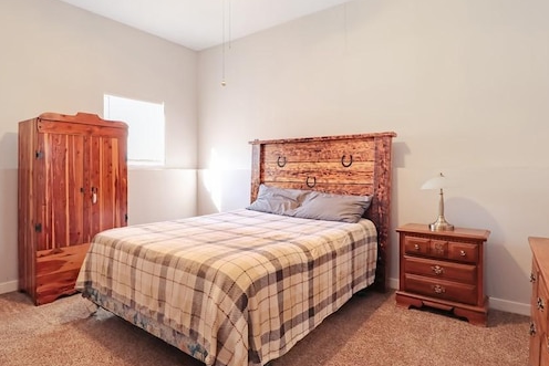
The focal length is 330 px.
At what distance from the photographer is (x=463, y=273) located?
2644 millimetres

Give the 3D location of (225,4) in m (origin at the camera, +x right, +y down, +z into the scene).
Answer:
(-0.55, -1.96, 3.56)

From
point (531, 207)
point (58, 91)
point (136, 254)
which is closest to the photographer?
point (136, 254)

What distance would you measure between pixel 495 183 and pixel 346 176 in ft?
4.02

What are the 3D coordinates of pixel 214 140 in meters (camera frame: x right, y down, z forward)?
(-0.90, -0.62, 4.79)

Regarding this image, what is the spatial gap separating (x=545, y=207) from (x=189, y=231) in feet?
9.01

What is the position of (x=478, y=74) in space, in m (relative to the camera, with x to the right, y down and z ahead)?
(1.73, -0.93, 2.98)

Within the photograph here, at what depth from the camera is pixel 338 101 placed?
3.70m

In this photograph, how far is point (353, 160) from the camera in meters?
3.44

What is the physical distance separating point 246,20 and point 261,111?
3.61ft

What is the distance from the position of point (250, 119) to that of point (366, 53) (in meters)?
1.64

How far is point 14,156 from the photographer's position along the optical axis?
3.01 meters

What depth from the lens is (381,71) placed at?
11.2 ft

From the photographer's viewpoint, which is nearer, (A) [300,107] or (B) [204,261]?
(B) [204,261]

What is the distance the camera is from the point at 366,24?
3478 millimetres

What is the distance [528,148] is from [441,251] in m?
1.08

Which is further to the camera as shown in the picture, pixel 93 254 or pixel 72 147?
pixel 72 147

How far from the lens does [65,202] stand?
9.43ft

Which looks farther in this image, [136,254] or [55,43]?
[55,43]

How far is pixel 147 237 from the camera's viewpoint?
89.3 inches

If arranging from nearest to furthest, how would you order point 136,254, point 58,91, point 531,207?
point 136,254
point 531,207
point 58,91

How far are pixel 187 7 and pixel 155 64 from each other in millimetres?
1051

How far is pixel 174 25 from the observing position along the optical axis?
4.03 metres
